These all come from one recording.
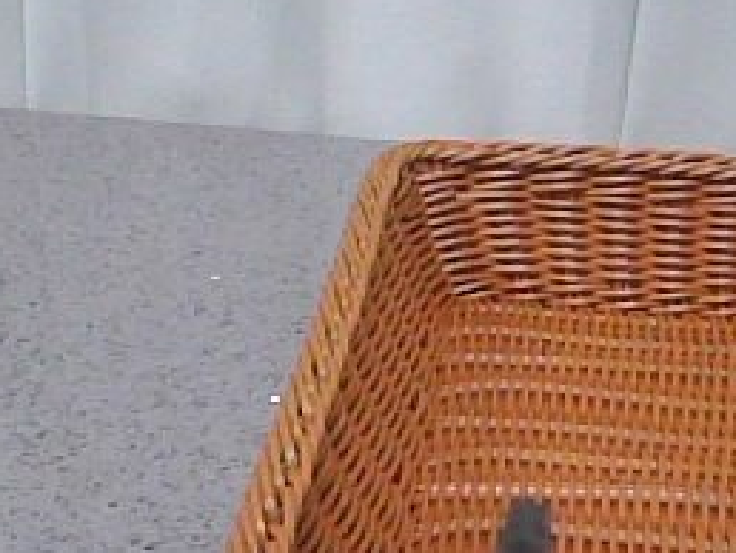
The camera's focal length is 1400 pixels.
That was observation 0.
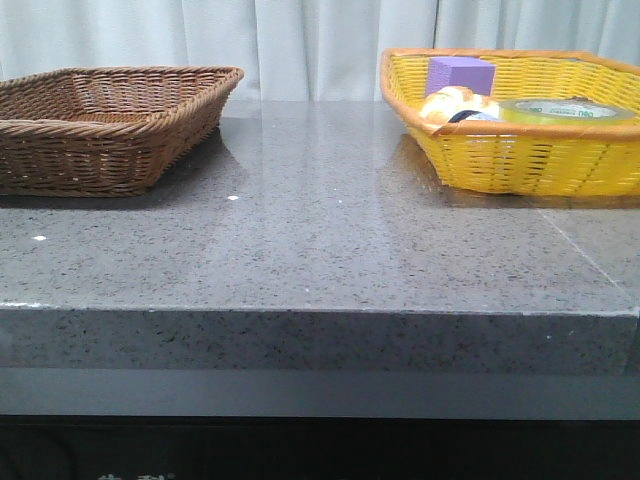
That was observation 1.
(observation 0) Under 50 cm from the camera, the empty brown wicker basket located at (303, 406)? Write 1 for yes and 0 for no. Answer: 1
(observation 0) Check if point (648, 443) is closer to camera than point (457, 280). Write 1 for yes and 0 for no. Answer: 1
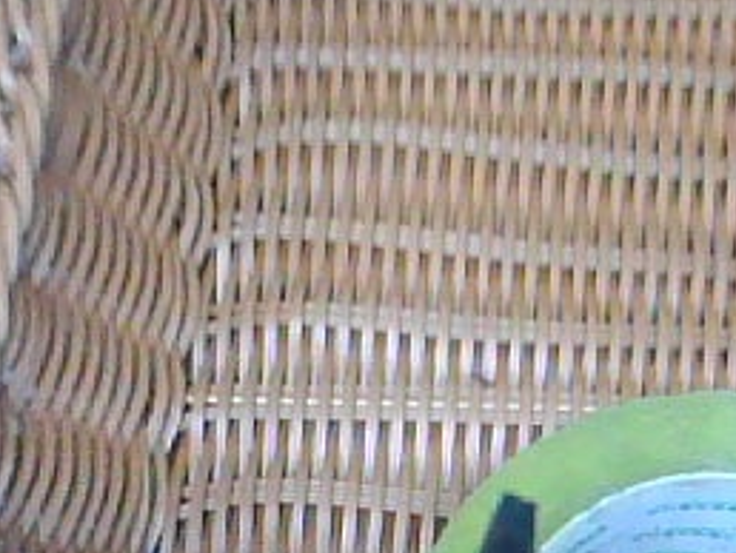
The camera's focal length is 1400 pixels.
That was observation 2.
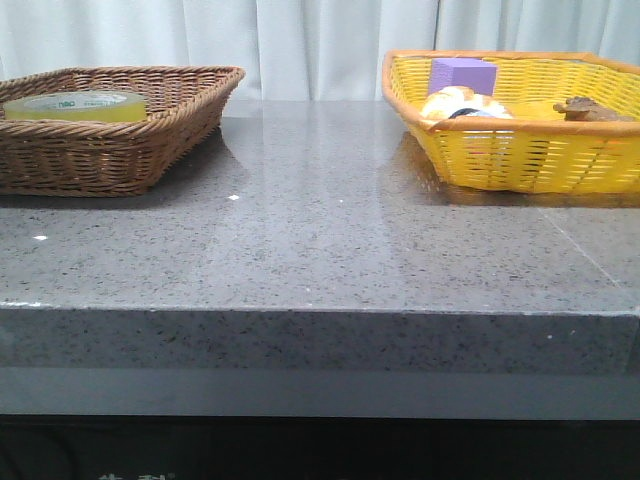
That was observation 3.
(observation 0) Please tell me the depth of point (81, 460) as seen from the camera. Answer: 47.8 cm
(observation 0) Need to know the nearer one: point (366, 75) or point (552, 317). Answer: Point (552, 317)
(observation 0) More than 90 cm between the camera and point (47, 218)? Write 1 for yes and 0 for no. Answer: 0
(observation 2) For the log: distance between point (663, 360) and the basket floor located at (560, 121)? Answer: 6.5 cm
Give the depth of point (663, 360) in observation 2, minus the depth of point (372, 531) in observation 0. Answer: -10.2 cm
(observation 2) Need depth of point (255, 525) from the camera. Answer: 28.3 cm
